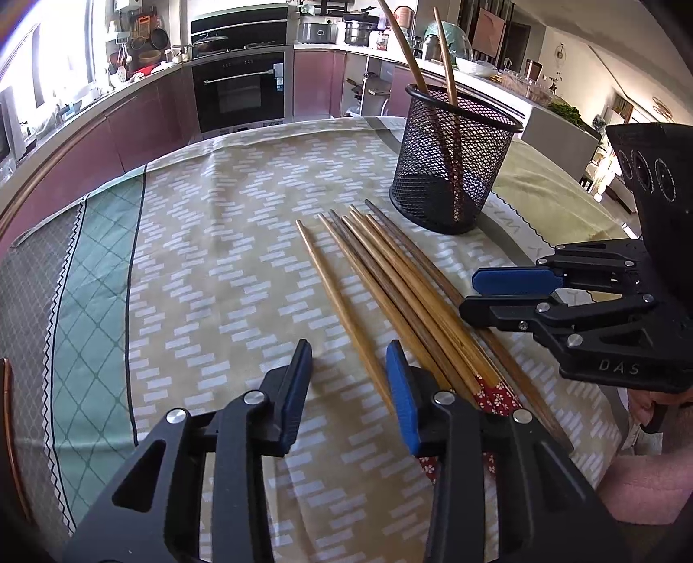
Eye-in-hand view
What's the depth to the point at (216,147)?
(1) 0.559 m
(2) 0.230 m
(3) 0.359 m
(2)
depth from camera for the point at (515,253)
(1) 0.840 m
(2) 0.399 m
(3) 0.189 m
(3)
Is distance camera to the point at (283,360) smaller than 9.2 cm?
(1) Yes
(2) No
(2)
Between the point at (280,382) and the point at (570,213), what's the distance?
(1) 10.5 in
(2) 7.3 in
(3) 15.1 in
(3)
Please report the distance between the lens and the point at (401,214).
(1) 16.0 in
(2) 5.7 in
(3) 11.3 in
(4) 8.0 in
(4)
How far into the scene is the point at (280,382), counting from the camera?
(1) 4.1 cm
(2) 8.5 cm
(2)
